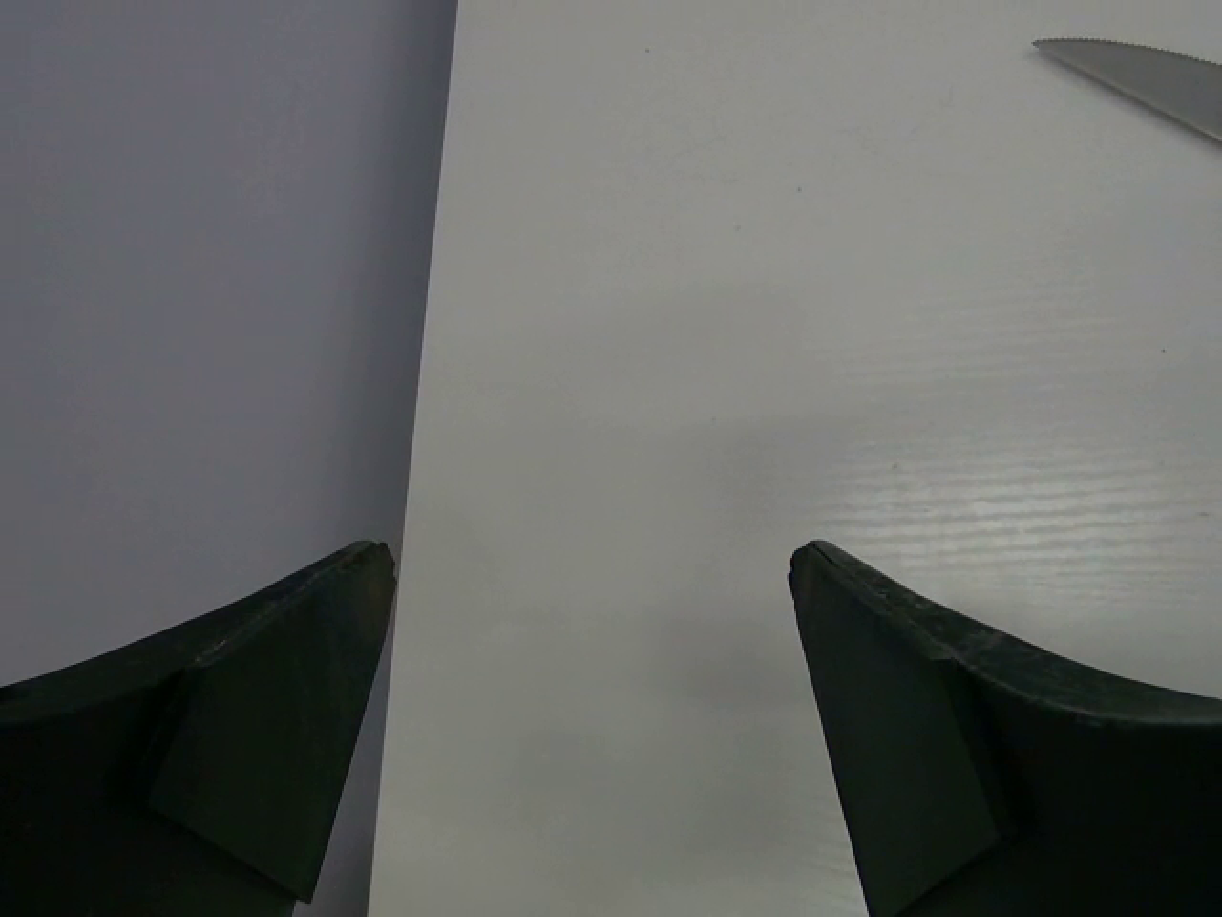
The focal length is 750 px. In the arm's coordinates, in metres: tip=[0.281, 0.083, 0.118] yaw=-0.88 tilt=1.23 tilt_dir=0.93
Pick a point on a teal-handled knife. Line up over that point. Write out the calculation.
Teal-handled knife: pixel (1173, 85)
Spot straight below the gripper: (781, 592)
Error right in the image ≈ 0.120 m
Error up in the image ≈ 0.126 m
Image right, in the arm's axes = (cos(yaw), sin(yaw)) = (cos(-0.88), sin(-0.88)) = (0.637, -0.771)
Image up, in the arm's axes = (-sin(yaw), cos(yaw)) = (0.771, 0.637)
Move = error right · image right + error up · image up = 0.120 · (0.637, -0.771) + 0.126 · (0.771, 0.637) = (0.174, -0.012) m
New position = tip + move = (0.281, 0.083) + (0.174, -0.012) = (0.455, 0.071) m
Distance to move = √(0.174² + (-0.012)²) = 0.174 m
Already lined up (within 0.02 m)? 0.174 ≥ 0.02, so no
